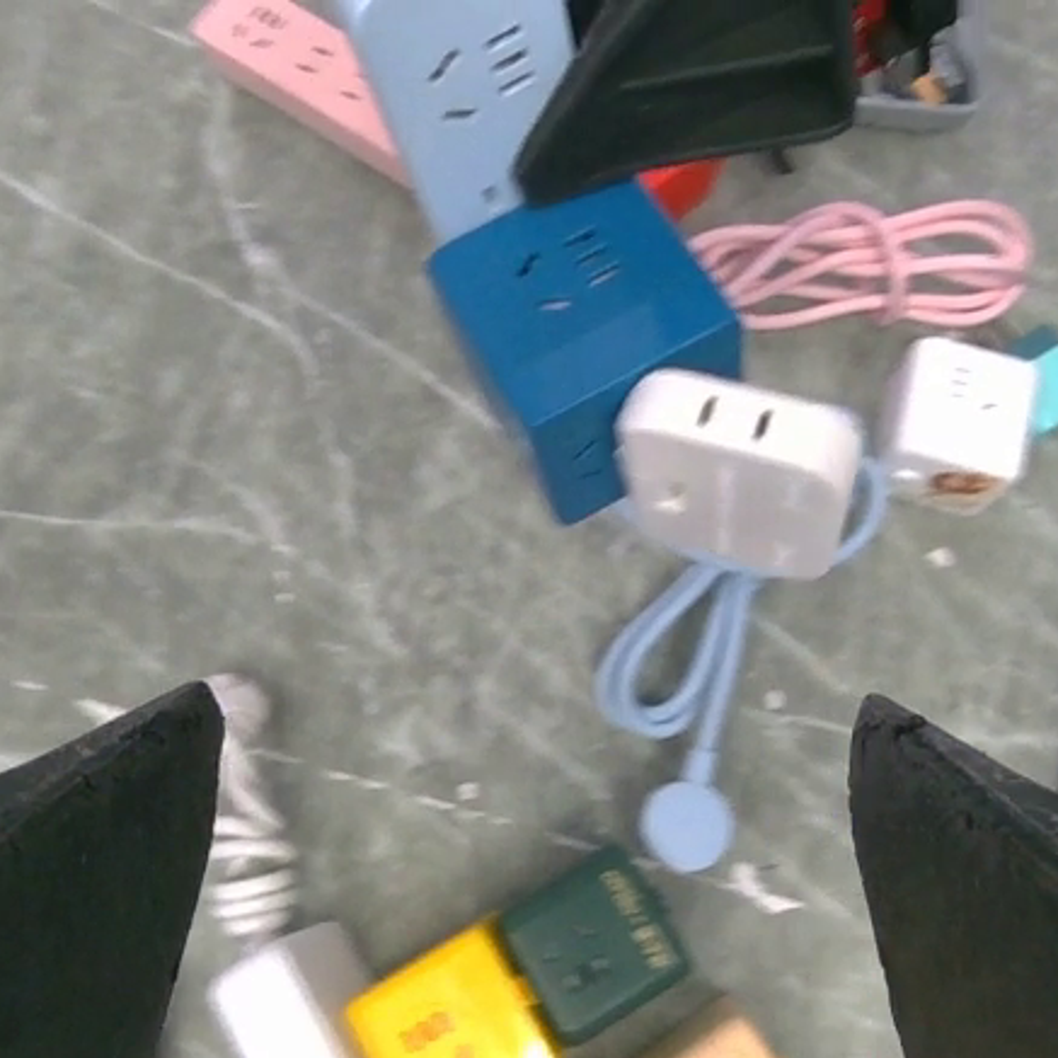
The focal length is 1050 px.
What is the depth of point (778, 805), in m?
0.461
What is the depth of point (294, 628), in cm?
47.4
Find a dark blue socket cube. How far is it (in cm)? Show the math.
Position in the image: (577, 291)
Edge pixels: (486, 398), (702, 272)
Size in the image = √((702 - 486)² + (398 - 272)²) = 250 px
Actual size ≈ 5.9 cm
Depth = focal length · actual size / size in the image = 1050 · 5.9 / 250 = 24.8 cm
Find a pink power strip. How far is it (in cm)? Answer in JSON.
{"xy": [277, 49], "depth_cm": 52.1}
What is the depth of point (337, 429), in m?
0.499
